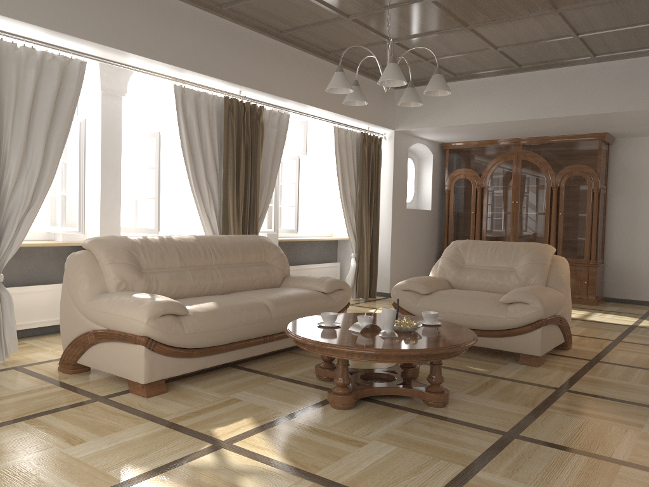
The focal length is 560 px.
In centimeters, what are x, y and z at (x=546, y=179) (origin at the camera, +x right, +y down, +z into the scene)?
(312, -90, 790)

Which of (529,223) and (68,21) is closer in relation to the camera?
(68,21)

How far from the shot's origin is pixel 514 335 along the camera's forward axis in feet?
14.0

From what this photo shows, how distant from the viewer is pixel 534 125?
7015 mm

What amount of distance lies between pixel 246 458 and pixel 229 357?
1337 mm

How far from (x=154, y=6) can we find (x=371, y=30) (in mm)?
2034

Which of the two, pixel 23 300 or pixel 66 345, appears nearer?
pixel 66 345

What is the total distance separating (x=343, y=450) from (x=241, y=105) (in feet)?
12.5

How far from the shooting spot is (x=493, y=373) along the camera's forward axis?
3.95m

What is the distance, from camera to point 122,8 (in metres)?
4.29

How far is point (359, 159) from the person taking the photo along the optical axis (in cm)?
737

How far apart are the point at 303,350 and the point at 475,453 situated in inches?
82.8

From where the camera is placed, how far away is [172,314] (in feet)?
11.1

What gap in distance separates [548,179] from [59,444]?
7.12m

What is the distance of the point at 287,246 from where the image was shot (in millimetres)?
7382

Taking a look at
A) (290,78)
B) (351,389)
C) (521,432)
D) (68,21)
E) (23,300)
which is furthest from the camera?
(290,78)

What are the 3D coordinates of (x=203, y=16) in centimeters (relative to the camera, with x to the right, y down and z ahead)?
(-106, -199, 493)

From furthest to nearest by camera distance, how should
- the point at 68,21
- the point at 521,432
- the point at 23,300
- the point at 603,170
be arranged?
the point at 603,170
the point at 23,300
the point at 68,21
the point at 521,432

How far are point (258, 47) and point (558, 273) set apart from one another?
348cm

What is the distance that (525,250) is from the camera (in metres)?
4.85

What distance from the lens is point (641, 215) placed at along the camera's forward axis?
7.71 meters

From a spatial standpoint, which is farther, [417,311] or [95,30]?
[417,311]

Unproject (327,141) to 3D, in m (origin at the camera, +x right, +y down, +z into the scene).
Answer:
(0.05, -1.49, 8.26)
